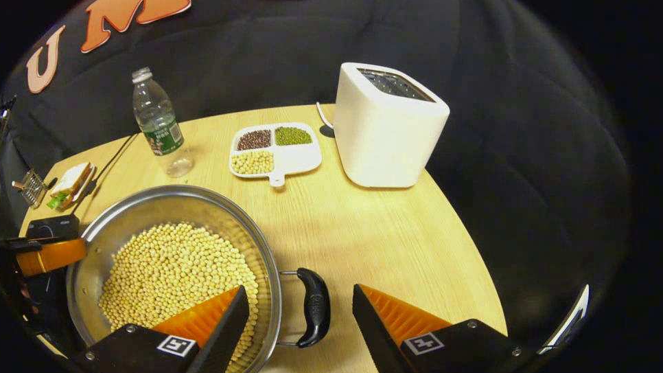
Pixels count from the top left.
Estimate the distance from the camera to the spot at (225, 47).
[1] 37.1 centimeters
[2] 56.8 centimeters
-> [1]
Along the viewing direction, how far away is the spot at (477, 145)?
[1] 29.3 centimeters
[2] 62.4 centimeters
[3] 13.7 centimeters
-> [2]
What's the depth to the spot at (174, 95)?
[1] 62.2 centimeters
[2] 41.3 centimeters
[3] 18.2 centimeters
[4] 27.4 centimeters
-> [2]
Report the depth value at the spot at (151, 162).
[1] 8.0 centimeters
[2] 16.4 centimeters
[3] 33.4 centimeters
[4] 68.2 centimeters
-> [3]
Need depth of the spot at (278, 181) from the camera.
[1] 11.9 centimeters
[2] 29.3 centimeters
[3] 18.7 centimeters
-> [2]
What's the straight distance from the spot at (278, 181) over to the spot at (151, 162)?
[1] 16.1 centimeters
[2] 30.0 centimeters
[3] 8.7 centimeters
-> [2]
